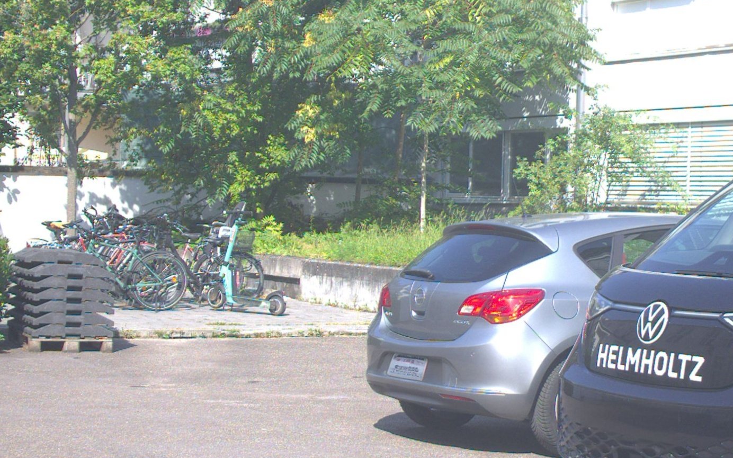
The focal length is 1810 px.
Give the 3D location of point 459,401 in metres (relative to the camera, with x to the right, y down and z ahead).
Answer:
(0.55, 1.02, 10.76)

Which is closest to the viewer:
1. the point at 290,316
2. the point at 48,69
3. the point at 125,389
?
the point at 125,389

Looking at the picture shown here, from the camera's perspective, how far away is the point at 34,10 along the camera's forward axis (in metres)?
25.6

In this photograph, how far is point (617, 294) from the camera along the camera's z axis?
351 inches

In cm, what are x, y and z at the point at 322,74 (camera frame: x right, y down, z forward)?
(-62, -216, 2563)

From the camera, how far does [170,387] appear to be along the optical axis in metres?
14.9

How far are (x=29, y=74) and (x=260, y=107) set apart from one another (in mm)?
3354

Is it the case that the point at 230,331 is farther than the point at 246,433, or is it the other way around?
the point at 230,331

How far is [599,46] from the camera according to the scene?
24.4 m

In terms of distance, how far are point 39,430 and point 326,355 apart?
6.51m

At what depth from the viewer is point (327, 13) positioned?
28.4 m

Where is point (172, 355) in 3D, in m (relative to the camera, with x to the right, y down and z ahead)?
(-1.87, 1.20, 17.50)

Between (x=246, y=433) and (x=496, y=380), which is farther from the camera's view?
(x=246, y=433)

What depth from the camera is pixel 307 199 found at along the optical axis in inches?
1247

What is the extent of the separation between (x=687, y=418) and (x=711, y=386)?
0.61 ft

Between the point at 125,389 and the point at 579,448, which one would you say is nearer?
the point at 579,448

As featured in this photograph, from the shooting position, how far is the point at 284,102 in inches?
1068

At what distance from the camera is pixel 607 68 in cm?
2812

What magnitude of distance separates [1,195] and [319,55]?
7035mm

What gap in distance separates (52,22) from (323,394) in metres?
12.6

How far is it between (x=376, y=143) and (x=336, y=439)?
53.8 ft

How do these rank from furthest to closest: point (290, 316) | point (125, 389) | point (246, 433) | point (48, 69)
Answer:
point (48, 69) > point (290, 316) > point (125, 389) > point (246, 433)

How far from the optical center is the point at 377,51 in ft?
79.2
